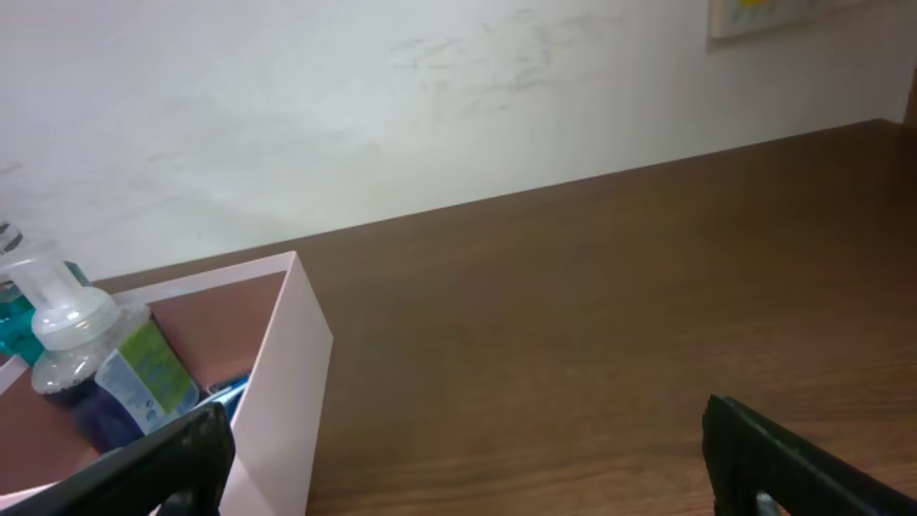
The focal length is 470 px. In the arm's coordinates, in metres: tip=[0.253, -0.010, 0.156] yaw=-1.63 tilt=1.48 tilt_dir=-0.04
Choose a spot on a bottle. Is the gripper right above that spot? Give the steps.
Bottle: pixel (109, 373)
Spot straight below the gripper: below the picture
Error right in the picture: about -0.238 m
Error up in the picture: about 0.149 m
Picture right, in the arm's axes = (cos(yaw), sin(yaw)) = (cos(-1.63), sin(-1.63)) = (-0.059, -0.998)
Picture up, in the arm's axes = (-sin(yaw), cos(yaw)) = (0.998, -0.059)
Move = error right * picture right + error up * picture up = -0.238 * (-0.059, -0.998) + 0.149 * (0.998, -0.059) = (0.163, 0.229) m
Goal = tip + move = (0.253, -0.010) + (0.163, 0.229) = (0.416, 0.219) m
Length of the move = sqrt(0.163^2 + 0.229^2) = 0.281 m
Lined up (within 0.02 m)? 0.281 >= 0.02, so no
